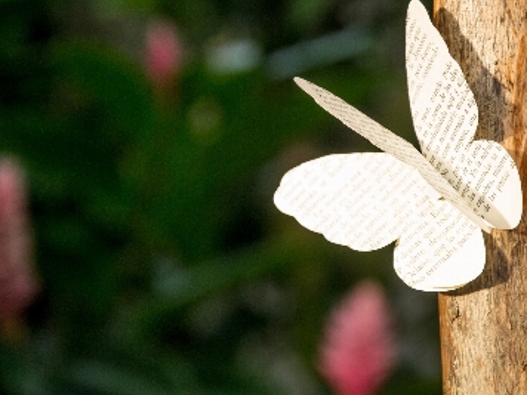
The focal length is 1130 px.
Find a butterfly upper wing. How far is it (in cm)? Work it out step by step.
Location: (456, 127)
Edges: (409, 6), (507, 228)
Apparent span = √((507 - 409)² + (228 - 6)²) = 243 px
Real span ≈ 8.8 cm
Distance from the camera = focal length · real span / apparent span = 1130 · 8.8 / 243 = 40.9 cm
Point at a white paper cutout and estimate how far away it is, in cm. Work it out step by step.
Location: (413, 178)
Edges: (401, 278), (425, 9)
Apparent span = √((425 - 401)² + (278 - 9)²) = 270 px
Real span ≈ 10.0 cm
Distance from the camera = focal length · real span / apparent span = 1130 · 10.0 / 270 = 41.9 cm
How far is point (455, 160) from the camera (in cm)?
41.0
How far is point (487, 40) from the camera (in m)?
0.43
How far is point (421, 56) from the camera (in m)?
0.42
